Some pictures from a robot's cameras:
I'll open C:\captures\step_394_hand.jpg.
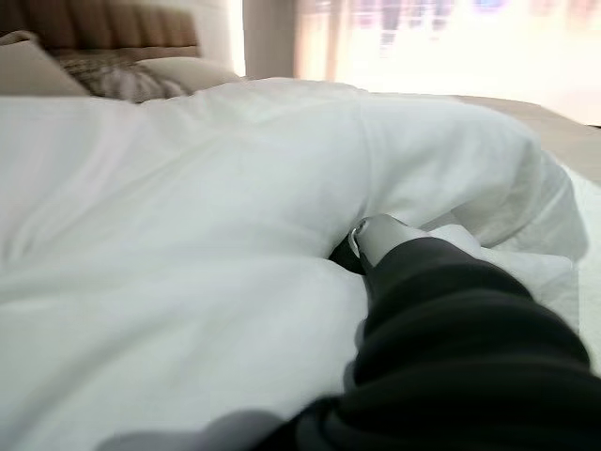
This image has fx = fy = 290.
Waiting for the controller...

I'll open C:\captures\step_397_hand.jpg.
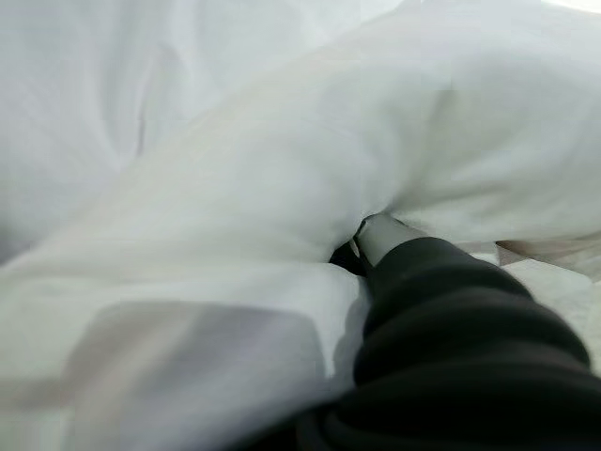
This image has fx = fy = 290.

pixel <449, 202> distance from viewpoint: 11 cm
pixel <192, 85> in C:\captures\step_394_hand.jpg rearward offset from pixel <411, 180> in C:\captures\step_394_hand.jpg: 119 cm
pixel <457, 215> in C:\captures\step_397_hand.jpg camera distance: 12 cm
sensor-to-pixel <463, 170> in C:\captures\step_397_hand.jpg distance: 11 cm
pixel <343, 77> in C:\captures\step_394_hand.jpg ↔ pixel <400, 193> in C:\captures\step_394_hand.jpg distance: 325 cm
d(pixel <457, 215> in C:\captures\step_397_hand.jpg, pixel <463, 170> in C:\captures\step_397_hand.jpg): 2 cm
